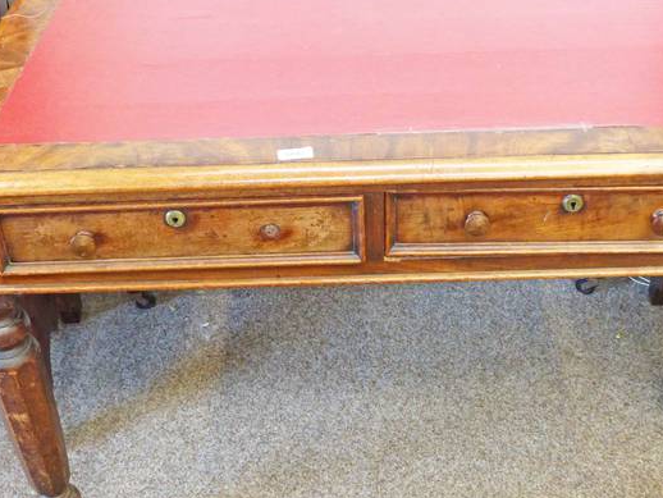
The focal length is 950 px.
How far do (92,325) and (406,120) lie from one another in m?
1.11

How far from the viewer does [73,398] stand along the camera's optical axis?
1.90 m

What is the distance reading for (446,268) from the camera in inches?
49.0

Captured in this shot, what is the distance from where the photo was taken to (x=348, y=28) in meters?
1.43

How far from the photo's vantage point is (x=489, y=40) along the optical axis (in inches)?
54.5

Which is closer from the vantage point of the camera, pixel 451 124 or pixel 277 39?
pixel 451 124

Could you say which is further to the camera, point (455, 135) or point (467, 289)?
point (467, 289)

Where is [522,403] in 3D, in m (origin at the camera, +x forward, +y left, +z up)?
(1.84, -0.37, -0.30)

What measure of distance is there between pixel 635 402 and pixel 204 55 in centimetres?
106

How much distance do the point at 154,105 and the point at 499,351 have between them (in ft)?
3.27

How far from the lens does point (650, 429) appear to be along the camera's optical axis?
5.81 ft

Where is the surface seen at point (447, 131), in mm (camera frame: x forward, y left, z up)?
(1173, -143, 145)

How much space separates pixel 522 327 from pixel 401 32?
2.74ft

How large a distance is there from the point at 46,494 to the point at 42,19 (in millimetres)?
737

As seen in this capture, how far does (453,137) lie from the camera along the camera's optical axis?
3.81 feet

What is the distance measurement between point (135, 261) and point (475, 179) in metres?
0.45

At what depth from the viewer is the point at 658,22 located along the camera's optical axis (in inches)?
55.8

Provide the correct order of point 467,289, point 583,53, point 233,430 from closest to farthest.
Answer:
point 583,53
point 233,430
point 467,289

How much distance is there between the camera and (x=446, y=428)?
180 centimetres

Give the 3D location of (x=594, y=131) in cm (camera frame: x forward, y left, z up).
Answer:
(116, -32, 14)

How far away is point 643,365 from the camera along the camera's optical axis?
6.26 feet

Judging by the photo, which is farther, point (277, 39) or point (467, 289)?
point (467, 289)

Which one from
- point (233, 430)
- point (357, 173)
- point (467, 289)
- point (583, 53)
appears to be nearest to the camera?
point (357, 173)
